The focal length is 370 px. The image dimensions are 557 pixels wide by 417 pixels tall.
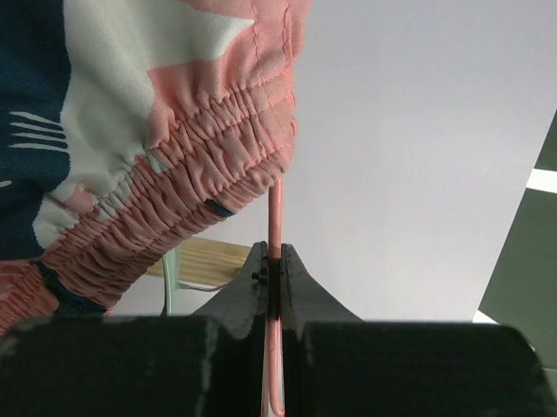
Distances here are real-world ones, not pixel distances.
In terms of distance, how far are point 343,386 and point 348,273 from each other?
47.0 cm

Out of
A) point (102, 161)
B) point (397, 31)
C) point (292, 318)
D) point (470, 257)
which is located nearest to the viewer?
point (292, 318)

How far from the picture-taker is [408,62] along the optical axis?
42.9cm

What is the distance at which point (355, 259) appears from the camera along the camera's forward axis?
48.2cm

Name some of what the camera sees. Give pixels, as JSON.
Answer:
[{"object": "gathered waistband", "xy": [160, 169]}, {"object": "hanger", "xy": [273, 217]}]

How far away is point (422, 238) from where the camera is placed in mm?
485

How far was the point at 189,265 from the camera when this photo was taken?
1.061 feet

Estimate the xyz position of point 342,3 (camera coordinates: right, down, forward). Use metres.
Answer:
(0.070, -0.227, 0.407)

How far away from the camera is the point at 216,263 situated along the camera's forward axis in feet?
1.082

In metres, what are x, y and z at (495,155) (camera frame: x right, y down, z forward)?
(0.274, -0.066, 0.465)

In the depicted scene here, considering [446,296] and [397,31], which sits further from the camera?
[446,296]

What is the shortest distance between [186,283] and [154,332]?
0.303 metres

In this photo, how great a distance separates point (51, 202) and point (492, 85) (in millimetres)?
495

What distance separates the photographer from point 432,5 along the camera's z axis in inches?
16.49

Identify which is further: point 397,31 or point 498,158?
point 498,158

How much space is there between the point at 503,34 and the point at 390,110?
160 mm

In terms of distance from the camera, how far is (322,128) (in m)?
0.435

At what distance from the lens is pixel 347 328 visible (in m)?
0.033
